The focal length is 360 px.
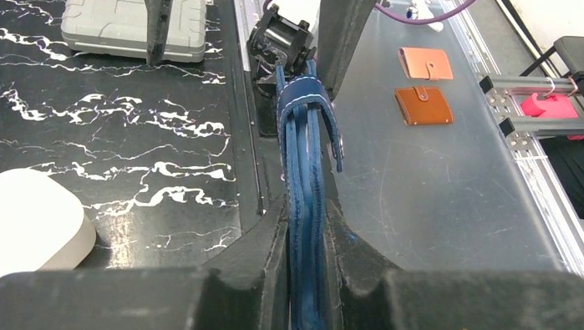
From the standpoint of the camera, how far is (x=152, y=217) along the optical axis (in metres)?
0.476

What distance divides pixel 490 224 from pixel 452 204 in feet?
0.249

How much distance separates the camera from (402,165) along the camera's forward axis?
1.997 feet

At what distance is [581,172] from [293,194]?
0.909 m

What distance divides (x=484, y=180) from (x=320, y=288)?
24.88 inches

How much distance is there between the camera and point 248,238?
98mm

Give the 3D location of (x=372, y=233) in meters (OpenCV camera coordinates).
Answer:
(0.121, 0.102, 0.537)

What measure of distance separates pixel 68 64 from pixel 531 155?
33.09 inches

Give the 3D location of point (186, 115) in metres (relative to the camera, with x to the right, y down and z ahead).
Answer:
(-0.159, -0.075, 0.557)

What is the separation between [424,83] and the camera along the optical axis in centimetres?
71.5

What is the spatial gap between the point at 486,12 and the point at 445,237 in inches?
90.26

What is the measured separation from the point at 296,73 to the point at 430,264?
347 mm

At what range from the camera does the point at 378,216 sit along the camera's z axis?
0.553m

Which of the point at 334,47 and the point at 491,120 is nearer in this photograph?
the point at 334,47

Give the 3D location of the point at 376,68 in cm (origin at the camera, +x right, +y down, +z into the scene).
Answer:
(16.7, -19.2, 70.4)

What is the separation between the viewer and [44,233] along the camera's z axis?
0.373 m

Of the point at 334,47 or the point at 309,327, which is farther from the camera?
the point at 334,47

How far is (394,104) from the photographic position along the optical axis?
26.40 inches

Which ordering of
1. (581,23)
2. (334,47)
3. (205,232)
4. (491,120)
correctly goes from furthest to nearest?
(581,23) → (491,120) → (205,232) → (334,47)

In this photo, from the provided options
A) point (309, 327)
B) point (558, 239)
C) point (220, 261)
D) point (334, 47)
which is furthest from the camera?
point (558, 239)

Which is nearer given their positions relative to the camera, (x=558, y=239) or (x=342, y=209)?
(x=342, y=209)

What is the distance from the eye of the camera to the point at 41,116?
19.82 inches

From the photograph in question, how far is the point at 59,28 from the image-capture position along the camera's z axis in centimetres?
57.6
